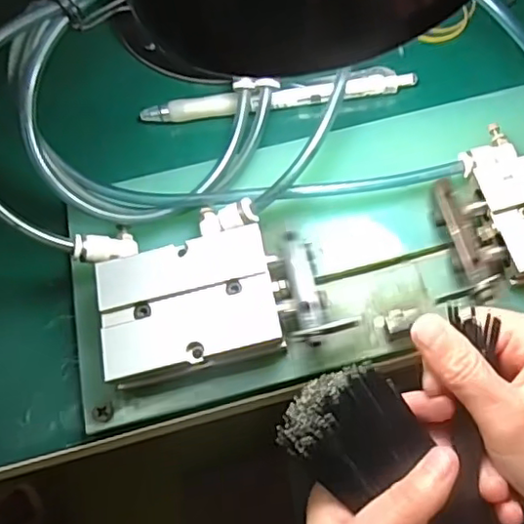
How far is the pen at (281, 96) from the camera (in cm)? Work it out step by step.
Opposite edges: (138, 117), (416, 77)
Physical size across the line of sight ≈ 15.3 cm
Apparent size = √((416 - 138)² + (117 - 77)²) = 281 px
Focal length ≈ 610 px
Distance from the camera = focal length · physical size / apparent size = 610 · 15.3 / 281 = 33.2 cm
